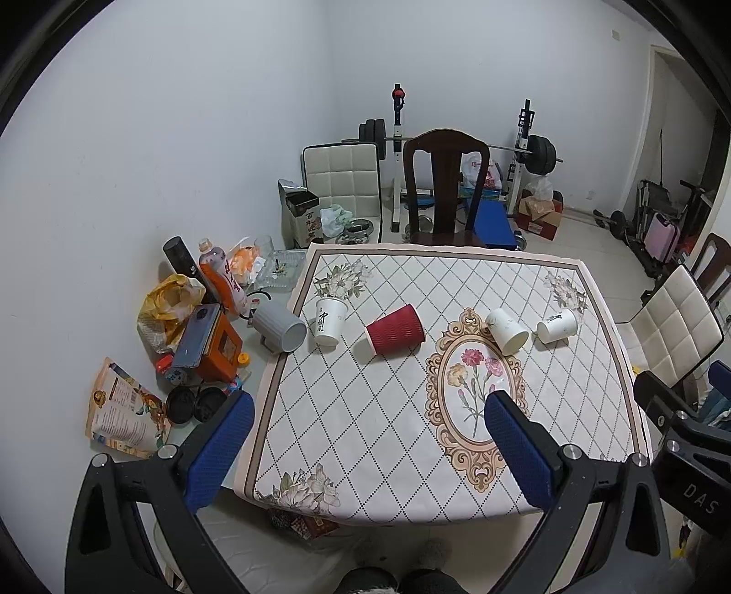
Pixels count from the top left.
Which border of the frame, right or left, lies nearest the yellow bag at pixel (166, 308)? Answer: left
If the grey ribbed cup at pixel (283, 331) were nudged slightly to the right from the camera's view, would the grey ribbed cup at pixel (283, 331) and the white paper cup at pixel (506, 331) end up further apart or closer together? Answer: closer together
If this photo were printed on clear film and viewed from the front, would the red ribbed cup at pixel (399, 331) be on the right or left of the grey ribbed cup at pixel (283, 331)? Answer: right
